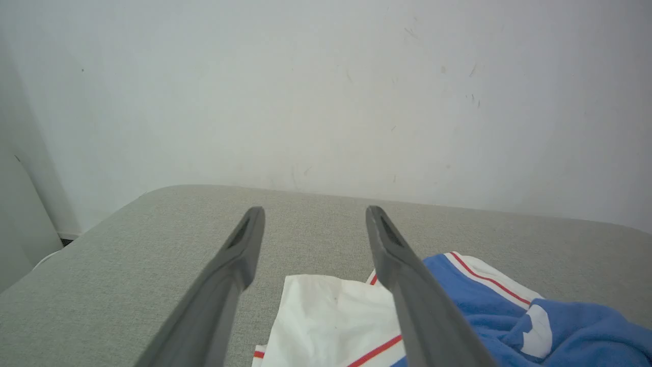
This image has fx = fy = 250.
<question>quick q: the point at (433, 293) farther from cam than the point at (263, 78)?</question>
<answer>No.</answer>
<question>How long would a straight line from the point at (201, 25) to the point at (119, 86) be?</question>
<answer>268 mm.</answer>
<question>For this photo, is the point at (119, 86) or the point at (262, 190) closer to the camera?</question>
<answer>The point at (262, 190).</answer>
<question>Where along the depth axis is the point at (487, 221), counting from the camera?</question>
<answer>422 mm.</answer>
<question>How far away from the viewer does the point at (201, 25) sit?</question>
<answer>527 mm.</answer>
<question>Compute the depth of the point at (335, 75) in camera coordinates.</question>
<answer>554 mm.</answer>
